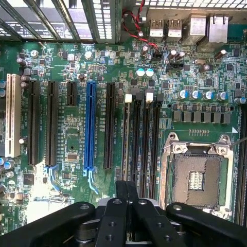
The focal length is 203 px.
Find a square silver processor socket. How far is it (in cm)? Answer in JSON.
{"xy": [198, 177], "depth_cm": 21.6}
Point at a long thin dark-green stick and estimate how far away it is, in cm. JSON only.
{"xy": [126, 143], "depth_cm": 21.3}
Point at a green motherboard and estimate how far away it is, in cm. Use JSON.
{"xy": [69, 134], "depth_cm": 22.0}
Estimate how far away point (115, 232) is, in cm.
7.8
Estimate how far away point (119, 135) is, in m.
0.218
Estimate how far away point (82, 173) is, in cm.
21.1
